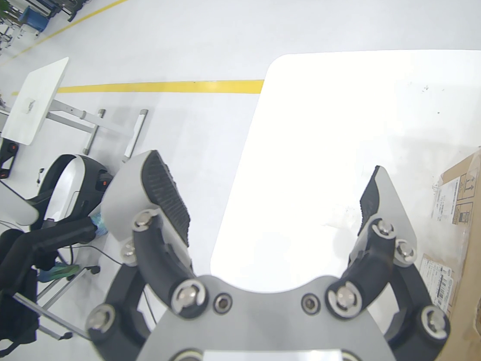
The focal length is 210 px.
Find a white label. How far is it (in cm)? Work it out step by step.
Pixel: (446, 196)
Edge pixels: (441, 221), (449, 181)
Apparent size = sqrt((449 - 441)^2 + (221 - 181)^2) = 41 px
True size: about 6.2 cm
Distance from the camera = focal length * true size / apparent size = 210 * 6.2 / 41 = 31.8 cm
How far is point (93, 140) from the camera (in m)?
1.961
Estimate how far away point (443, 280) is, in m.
0.230
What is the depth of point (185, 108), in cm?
155.9
